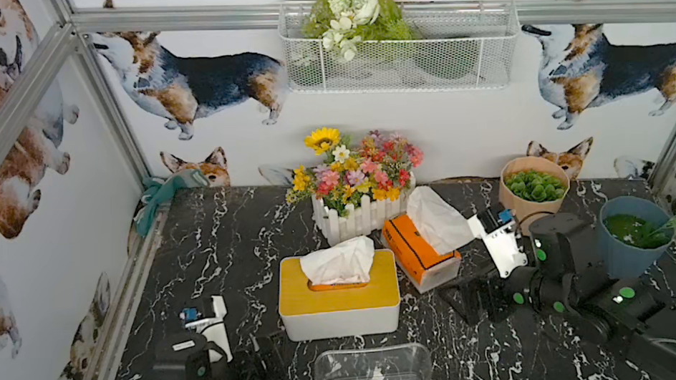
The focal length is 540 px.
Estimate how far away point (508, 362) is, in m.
0.958
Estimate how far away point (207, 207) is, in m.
1.210
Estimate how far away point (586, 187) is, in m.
1.245
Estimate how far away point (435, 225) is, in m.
1.021
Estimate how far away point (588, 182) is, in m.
1.253
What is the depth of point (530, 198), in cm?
104.0
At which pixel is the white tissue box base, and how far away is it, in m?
(339, 323), 0.964 m
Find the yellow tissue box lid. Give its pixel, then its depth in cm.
(383, 288), 96.1 cm
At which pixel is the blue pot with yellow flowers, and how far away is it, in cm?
(633, 234), 105.1 cm
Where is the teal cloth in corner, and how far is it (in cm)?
(157, 189), 120.9 cm
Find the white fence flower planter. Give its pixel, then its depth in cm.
(354, 187), 103.5 cm
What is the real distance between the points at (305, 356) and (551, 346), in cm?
44.9
